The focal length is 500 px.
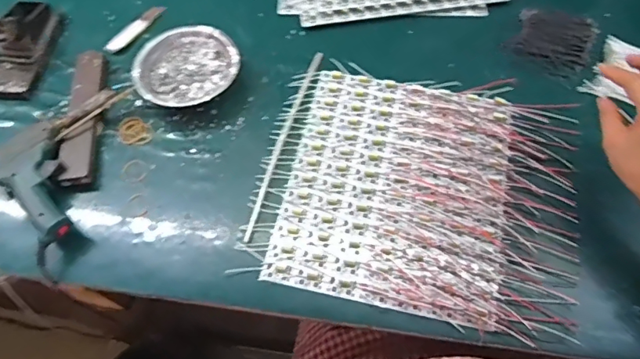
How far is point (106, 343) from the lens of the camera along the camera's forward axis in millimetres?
1063

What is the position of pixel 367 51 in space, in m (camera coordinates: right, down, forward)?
(0.064, -0.173, 0.671)

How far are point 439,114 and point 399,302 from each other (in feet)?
0.80

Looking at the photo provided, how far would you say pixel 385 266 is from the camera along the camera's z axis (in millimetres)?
530

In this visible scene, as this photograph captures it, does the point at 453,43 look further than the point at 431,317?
Yes

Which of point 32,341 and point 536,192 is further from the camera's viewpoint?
point 32,341

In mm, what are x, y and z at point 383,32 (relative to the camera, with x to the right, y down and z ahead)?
(88, -203, 687)

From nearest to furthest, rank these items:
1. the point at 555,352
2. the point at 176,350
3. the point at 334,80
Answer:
1. the point at 555,352
2. the point at 334,80
3. the point at 176,350

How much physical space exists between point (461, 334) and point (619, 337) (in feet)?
0.50

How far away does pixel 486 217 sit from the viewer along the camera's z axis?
21.75 inches

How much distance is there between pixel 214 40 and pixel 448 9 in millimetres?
331

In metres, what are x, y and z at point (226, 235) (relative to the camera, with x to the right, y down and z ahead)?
(-0.103, 0.062, 0.549)

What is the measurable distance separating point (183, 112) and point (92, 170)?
0.13 m

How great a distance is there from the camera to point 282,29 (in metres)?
0.71

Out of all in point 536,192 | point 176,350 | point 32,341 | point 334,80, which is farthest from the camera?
point 176,350

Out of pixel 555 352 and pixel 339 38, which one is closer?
pixel 555 352

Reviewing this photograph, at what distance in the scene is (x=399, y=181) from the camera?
579 mm

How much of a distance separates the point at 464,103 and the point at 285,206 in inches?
10.38

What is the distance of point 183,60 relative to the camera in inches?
26.48

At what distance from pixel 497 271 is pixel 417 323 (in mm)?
101

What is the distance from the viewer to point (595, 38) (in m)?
0.66

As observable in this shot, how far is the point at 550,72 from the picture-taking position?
0.66 metres

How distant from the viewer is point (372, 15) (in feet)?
2.28
